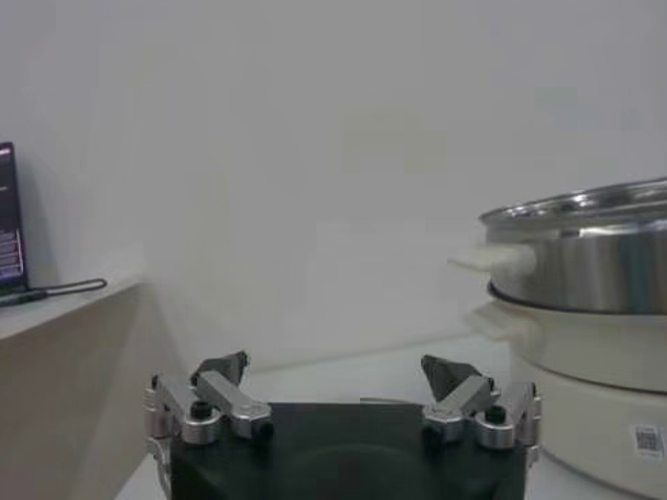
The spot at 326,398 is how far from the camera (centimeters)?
That's 61.4 cm.
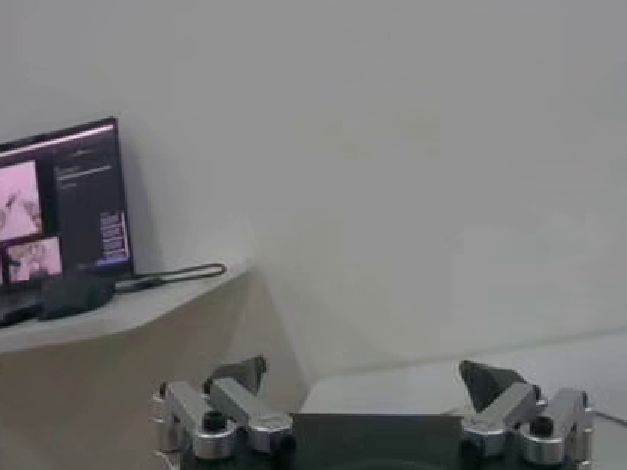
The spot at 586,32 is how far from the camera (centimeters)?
That's 64.9 cm.
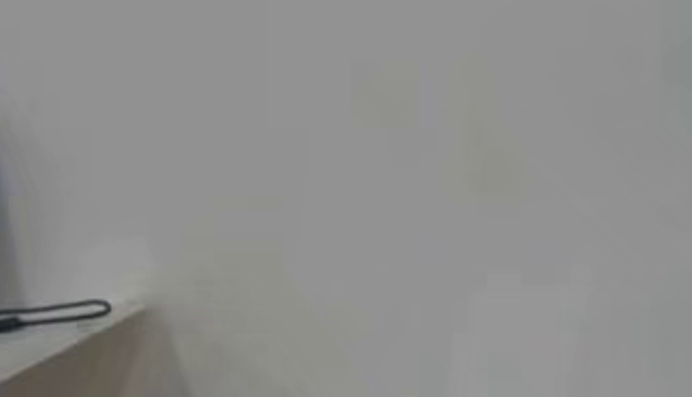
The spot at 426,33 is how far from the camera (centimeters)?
That's 72.8 cm.
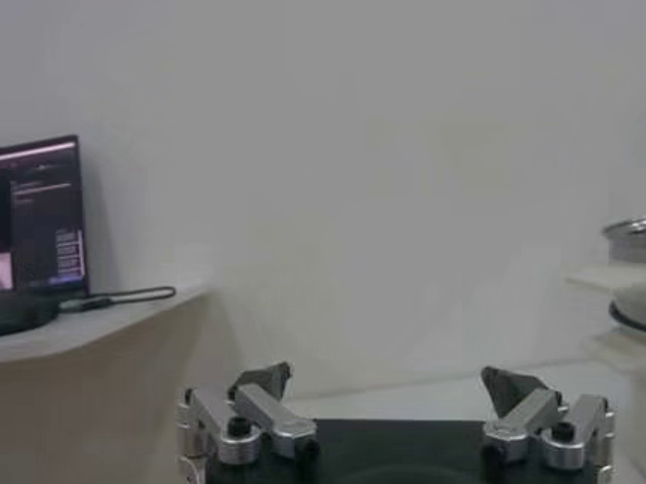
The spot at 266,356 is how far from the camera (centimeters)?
That's 79.2 cm.
